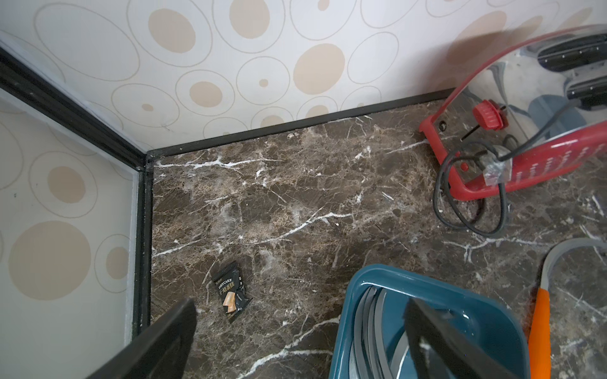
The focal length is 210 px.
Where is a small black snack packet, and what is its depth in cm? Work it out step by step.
Pixel: (228, 279)
Opposite edges: (220, 297), (244, 287)
Size in the image = √((244 - 220)² + (297 - 287)²) = 26 px
True size ≈ 4.2 cm
Distance = focal length × true size / size in the image = 210 × 4.2 / 26 = 33.9 cm
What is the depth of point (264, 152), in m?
0.469
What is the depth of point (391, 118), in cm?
49.3
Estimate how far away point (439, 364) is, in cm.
7.7
